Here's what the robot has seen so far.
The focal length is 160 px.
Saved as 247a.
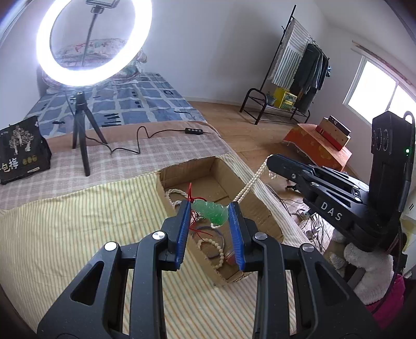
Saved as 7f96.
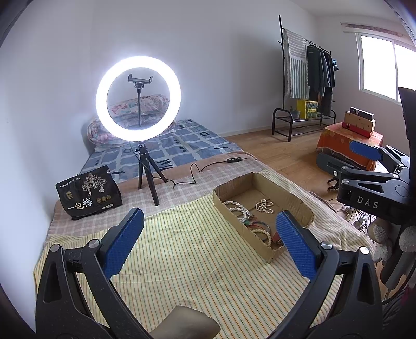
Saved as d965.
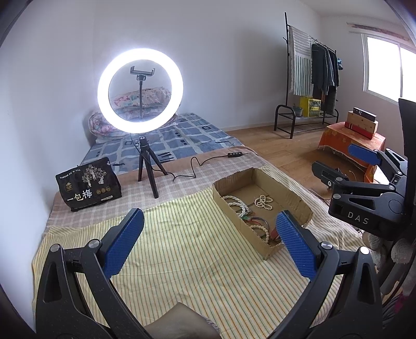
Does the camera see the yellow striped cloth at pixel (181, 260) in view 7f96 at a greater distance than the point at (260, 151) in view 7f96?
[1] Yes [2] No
2
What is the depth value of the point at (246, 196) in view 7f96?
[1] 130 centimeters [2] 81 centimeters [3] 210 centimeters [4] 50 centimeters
4
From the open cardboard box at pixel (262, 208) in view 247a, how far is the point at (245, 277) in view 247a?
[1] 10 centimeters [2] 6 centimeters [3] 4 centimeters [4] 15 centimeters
4
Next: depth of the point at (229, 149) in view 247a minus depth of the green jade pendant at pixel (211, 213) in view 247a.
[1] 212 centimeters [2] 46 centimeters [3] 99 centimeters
2
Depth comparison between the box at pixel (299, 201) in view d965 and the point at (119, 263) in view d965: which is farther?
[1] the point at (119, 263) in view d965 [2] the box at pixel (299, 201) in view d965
2
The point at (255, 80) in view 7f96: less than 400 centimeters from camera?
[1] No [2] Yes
2
